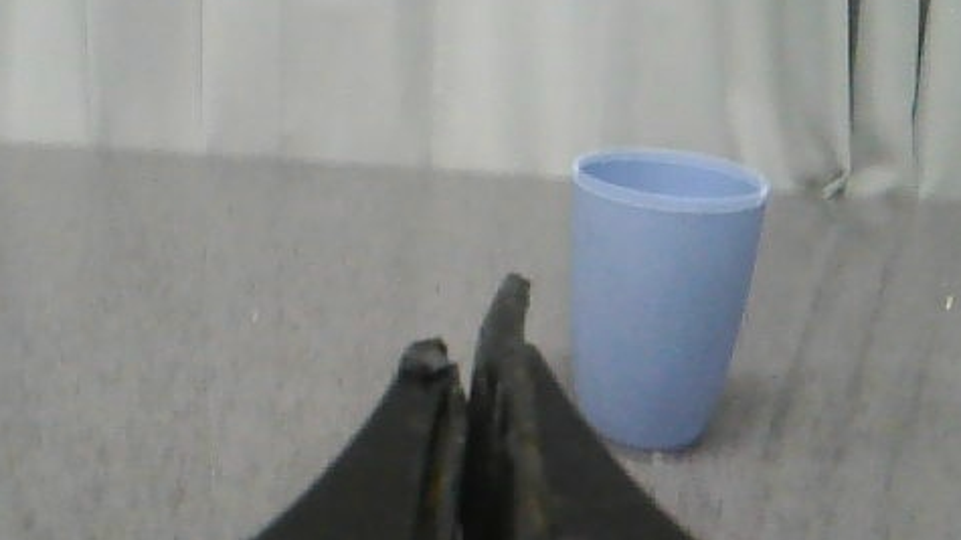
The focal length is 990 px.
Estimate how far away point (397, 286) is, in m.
0.564
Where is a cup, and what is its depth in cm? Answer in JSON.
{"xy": [664, 221], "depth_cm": 36.5}
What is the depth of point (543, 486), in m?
0.085
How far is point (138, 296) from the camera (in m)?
0.524
